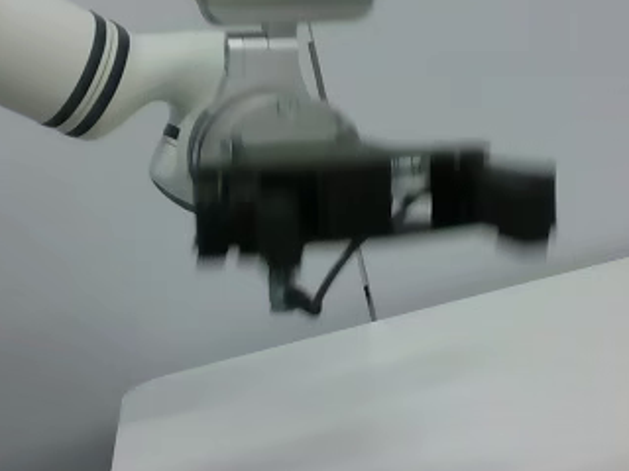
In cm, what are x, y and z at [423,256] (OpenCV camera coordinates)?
(8.1, 1.5, 88.3)

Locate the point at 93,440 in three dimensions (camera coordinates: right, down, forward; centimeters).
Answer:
(-16.2, 15.1, 89.1)

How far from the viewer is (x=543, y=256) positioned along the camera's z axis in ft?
2.926

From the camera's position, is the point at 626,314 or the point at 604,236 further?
the point at 604,236

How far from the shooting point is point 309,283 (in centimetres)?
87.9

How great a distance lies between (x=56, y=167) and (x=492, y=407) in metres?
0.363

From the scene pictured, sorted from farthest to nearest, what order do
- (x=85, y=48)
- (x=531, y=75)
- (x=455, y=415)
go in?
(x=531, y=75) > (x=455, y=415) > (x=85, y=48)

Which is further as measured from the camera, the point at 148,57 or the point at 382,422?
the point at 382,422

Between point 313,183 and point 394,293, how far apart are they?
0.434 metres

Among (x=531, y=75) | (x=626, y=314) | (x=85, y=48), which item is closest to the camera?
(x=85, y=48)

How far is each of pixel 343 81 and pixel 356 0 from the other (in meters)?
0.322

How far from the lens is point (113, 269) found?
0.865 meters

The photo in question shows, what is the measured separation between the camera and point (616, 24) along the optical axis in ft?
2.820

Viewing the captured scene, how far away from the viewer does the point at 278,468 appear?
2.149 feet

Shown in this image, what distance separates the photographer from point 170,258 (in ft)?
2.843

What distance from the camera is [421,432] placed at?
65.6 cm

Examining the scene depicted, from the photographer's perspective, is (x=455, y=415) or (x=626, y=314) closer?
(x=455, y=415)

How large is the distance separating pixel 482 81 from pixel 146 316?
0.982 feet

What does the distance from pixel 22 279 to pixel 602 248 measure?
0.428 m

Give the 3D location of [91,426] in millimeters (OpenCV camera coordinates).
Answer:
(-164, 140, 888)

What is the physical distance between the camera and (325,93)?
849 millimetres

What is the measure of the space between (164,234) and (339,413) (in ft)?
0.723

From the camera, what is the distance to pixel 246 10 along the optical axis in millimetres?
512
